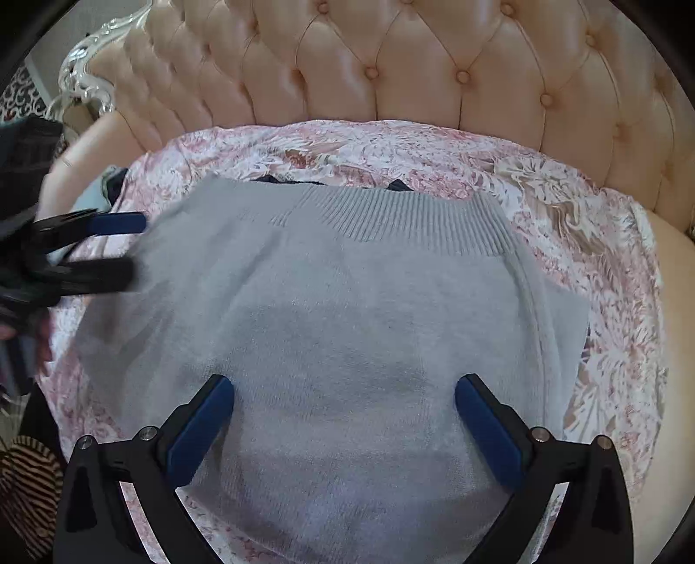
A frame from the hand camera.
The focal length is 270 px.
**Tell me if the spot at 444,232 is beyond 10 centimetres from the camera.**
yes

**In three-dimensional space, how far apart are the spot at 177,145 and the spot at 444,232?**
58.7 centimetres

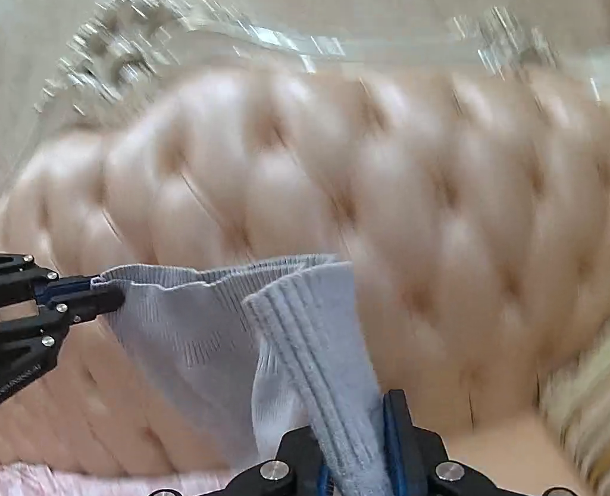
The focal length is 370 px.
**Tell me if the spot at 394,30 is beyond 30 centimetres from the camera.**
yes

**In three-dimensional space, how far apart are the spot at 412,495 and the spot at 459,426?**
44.4 centimetres

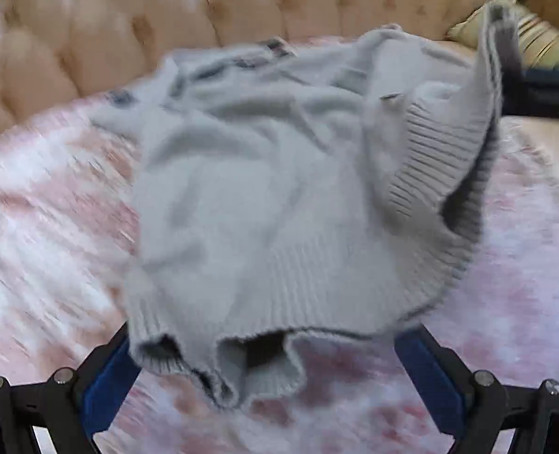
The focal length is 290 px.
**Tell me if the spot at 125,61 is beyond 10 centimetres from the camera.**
yes

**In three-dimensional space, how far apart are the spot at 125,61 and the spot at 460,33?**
78.4 centimetres

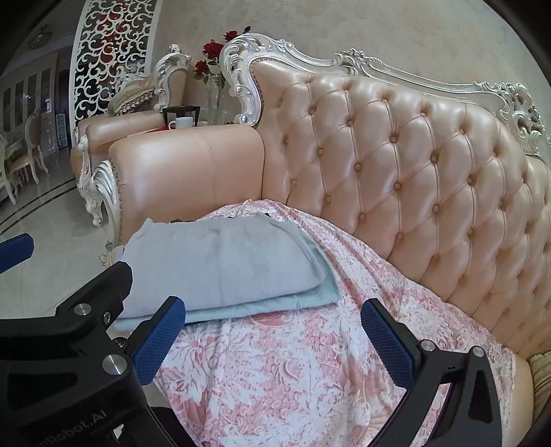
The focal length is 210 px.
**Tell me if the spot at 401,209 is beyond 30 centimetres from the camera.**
yes

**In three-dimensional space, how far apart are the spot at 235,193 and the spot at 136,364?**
66.1 centimetres

